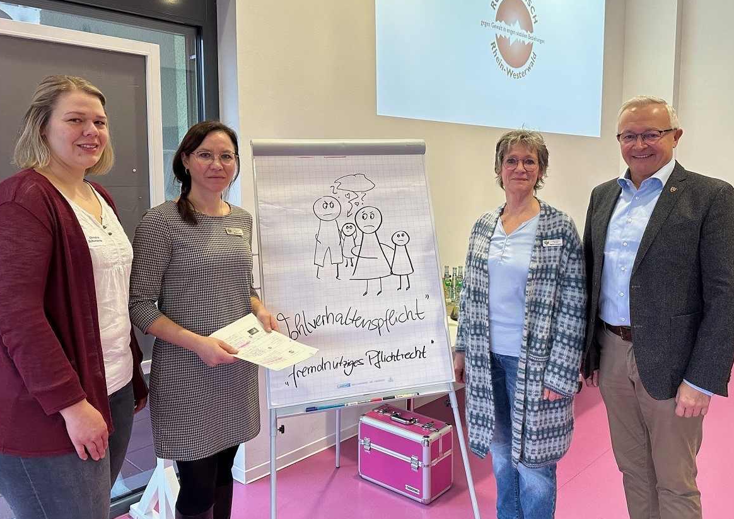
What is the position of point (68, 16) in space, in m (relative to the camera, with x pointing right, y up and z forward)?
(-1.06, 0.86, 2.02)

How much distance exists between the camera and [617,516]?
2290 mm

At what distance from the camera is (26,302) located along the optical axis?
114 cm

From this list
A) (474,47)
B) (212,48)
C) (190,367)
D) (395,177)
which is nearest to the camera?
(190,367)

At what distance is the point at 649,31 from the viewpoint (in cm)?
486

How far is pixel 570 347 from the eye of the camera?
176cm

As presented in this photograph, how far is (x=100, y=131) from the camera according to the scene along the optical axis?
1.34 meters

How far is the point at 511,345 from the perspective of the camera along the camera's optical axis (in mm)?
1824

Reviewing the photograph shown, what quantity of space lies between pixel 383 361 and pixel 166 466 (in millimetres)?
1035

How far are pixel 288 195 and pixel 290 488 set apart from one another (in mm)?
1418

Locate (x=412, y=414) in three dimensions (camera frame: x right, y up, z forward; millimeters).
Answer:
(214, -735, 2688)

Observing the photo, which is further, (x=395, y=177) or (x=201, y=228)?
(x=395, y=177)

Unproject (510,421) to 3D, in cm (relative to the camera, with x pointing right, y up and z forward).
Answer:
(49, -56, 194)

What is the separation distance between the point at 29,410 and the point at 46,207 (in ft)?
1.40

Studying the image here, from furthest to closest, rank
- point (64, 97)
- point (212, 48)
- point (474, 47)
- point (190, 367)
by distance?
point (474, 47), point (212, 48), point (190, 367), point (64, 97)

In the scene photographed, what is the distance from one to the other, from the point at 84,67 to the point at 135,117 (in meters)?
0.24

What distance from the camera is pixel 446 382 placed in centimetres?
193

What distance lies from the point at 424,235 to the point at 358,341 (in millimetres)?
440

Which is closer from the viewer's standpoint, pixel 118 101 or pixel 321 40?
pixel 118 101

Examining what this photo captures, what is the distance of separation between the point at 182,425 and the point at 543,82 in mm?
3477

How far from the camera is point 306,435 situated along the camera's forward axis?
9.33 feet

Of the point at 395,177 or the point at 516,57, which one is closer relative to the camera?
the point at 395,177

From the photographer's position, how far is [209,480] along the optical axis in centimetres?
167
